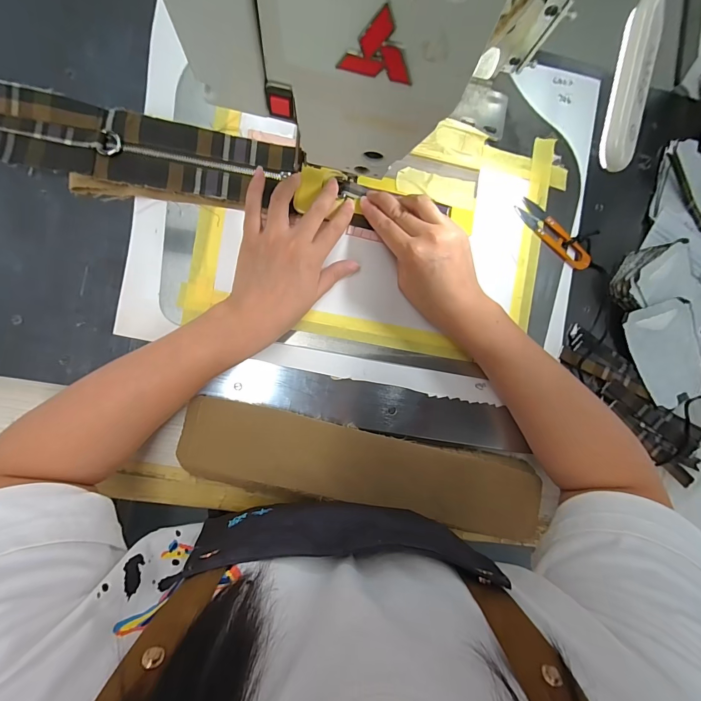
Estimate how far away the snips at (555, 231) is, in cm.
39.8
